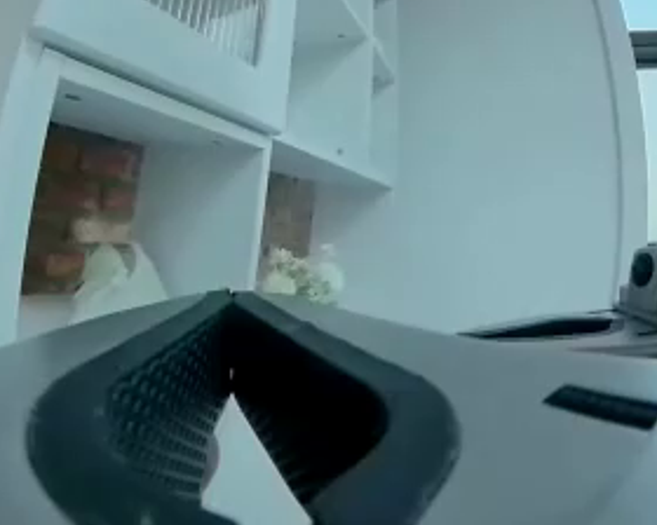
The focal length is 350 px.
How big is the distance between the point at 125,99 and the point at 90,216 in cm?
38.8

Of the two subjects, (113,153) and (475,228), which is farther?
(475,228)

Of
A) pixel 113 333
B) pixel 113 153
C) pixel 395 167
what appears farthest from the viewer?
pixel 395 167

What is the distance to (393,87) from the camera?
1011 mm

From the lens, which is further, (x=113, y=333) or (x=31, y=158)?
(x=31, y=158)

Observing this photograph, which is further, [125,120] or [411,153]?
[411,153]

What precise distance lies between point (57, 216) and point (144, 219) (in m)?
0.14

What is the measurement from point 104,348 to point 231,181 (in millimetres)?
369

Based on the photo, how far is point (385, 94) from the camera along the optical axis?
100.8 cm

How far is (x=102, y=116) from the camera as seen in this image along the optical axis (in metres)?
0.27

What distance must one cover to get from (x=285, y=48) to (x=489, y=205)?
883 millimetres

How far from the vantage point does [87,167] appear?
1.558ft

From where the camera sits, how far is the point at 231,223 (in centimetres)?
42.0

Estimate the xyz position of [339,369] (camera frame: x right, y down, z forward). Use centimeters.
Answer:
(0.2, 2.2, 7.7)

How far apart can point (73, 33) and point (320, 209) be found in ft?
3.29

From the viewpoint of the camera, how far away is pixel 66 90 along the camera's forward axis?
18.7 cm

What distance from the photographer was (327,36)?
0.71 m

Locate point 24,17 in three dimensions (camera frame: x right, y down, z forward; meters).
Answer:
(-0.186, -0.138, 0.129)

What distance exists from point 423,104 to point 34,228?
1099 mm

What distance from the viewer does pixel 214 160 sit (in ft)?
1.38

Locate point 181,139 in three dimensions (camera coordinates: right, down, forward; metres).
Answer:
(-0.171, -0.139, 0.376)

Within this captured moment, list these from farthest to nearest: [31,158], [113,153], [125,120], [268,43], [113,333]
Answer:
[113,153], [268,43], [125,120], [31,158], [113,333]

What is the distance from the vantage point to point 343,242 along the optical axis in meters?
1.12
